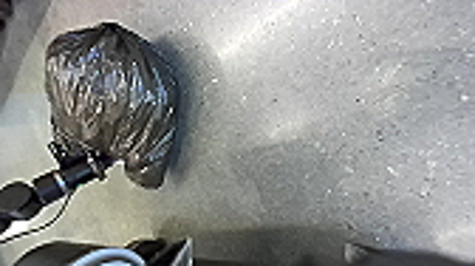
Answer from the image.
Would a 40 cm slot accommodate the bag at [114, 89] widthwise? yes
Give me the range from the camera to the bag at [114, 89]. Approximately 454 mm.
